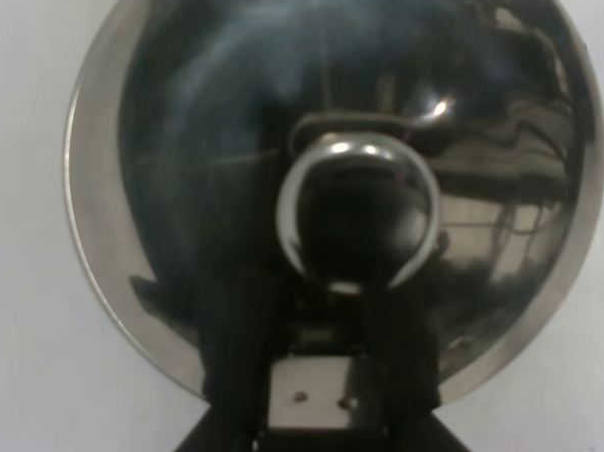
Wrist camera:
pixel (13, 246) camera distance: 359 mm
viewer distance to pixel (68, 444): 362 mm
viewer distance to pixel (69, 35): 373 mm
